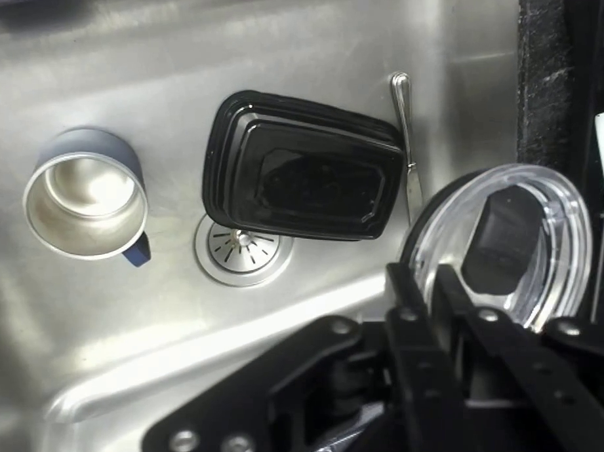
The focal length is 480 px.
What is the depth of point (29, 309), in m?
0.505
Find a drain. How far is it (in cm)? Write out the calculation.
Location: (242, 256)
Opposite edges: (195, 244), (282, 267)
Size in pixels = √((282 − 195)² + (267 − 244)²) = 90 px
Physical size ≈ 10.9 cm
Distance from the camera = focal length × physical size ÷ size in pixels = 480 × 10.9 ÷ 90 = 58.1 cm
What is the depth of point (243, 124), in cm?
47.1
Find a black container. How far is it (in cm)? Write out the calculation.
Location: (306, 164)
Opposite edges: (206, 153), (399, 186)
Size in pixels = √((399 − 206)² + (186 − 153)²) = 196 px
Physical size ≈ 21.3 cm
Distance from the camera = focal length × physical size ÷ size in pixels = 480 × 21.3 ÷ 196 = 52.2 cm
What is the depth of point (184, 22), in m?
0.447
